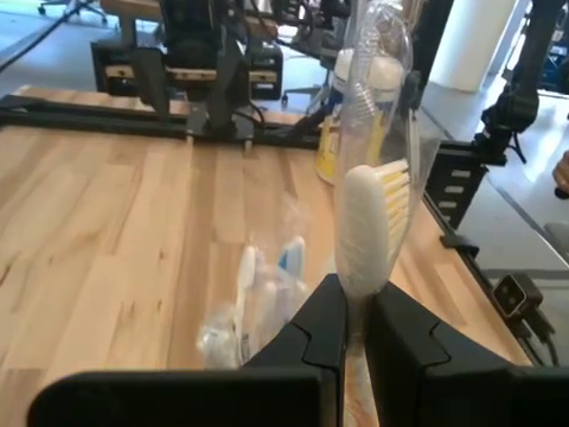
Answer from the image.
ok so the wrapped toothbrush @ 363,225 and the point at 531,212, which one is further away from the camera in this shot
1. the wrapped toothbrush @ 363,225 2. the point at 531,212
2. the point at 531,212
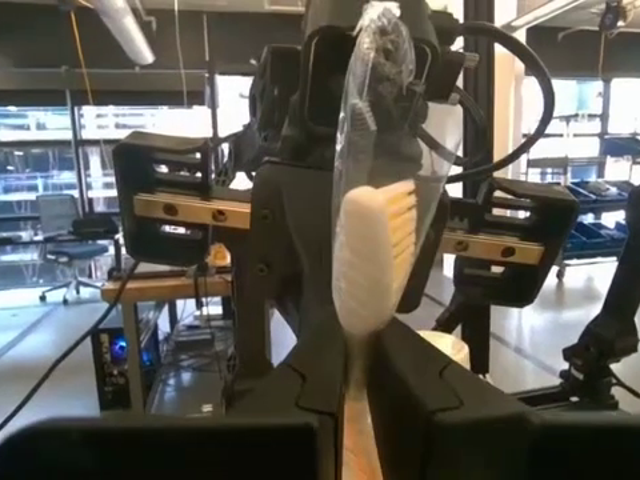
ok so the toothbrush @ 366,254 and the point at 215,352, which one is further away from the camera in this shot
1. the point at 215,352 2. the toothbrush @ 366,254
1. the point at 215,352
